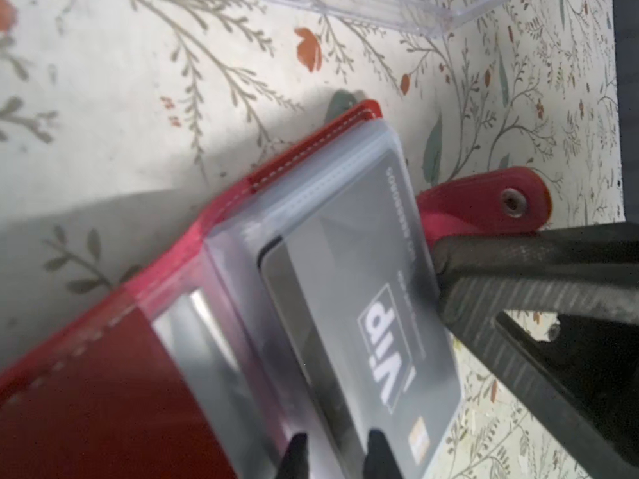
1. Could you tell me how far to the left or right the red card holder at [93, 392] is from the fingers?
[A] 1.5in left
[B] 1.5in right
A
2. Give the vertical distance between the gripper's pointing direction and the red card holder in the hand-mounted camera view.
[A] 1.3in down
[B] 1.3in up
B
